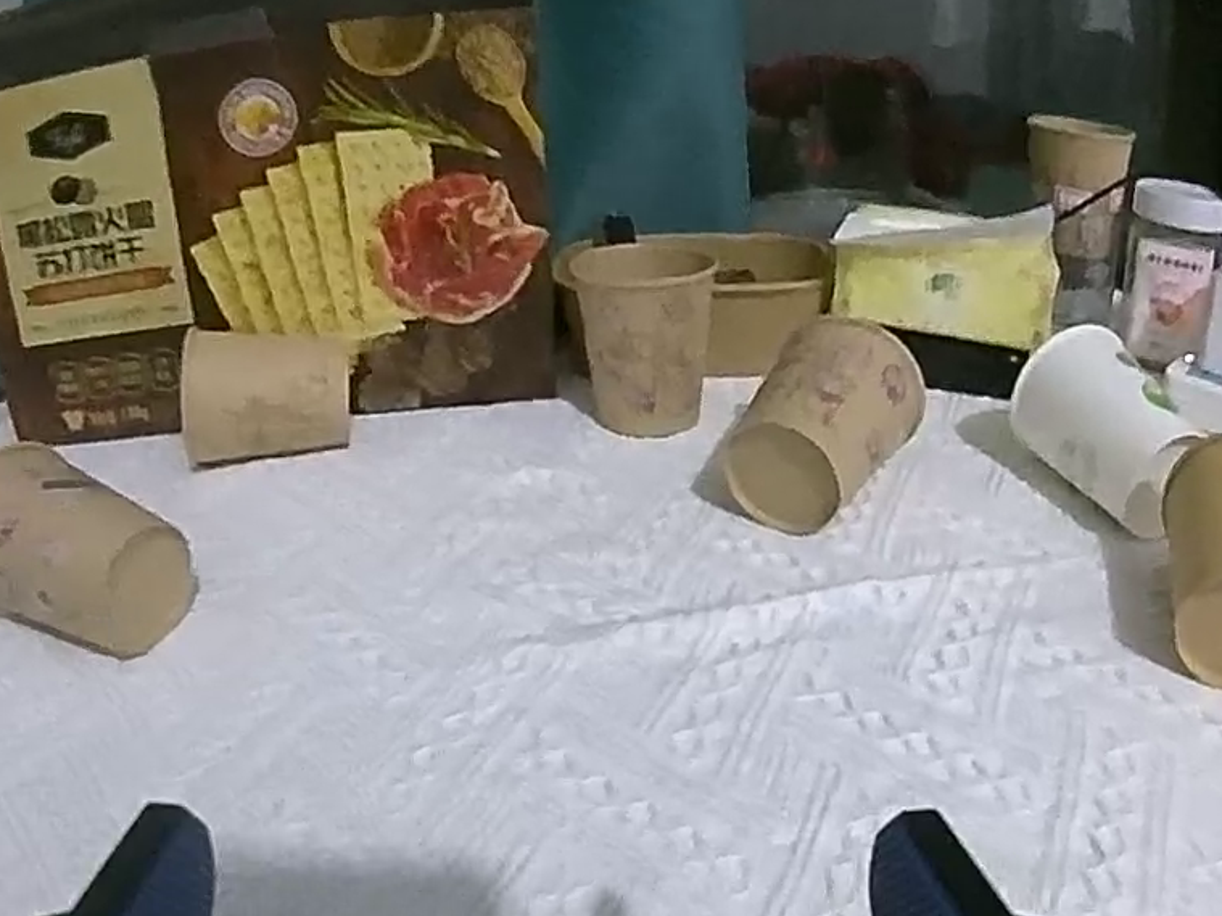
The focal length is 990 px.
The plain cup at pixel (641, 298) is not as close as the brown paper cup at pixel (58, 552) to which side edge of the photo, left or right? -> left
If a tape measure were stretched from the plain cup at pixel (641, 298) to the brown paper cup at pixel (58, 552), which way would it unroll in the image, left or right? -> left
